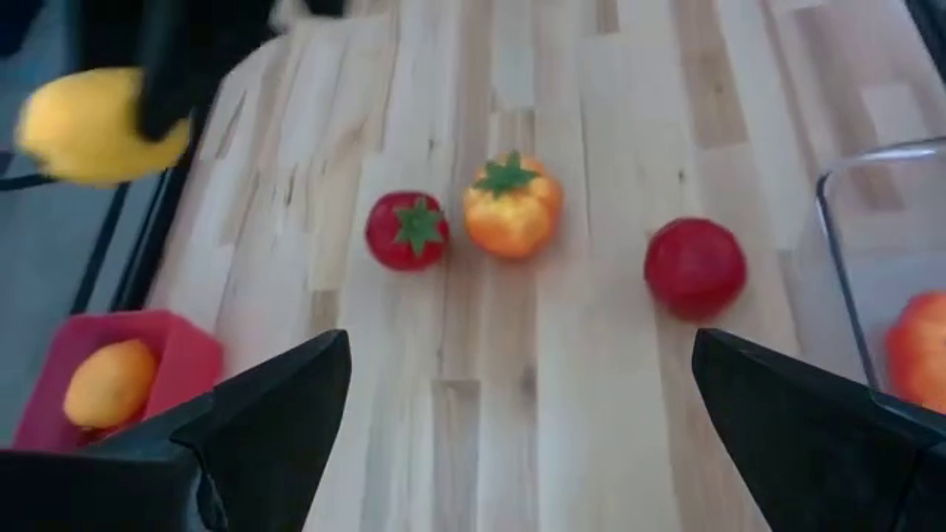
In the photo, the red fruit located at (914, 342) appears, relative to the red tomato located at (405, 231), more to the right.
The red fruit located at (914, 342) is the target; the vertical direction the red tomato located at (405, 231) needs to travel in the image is down.
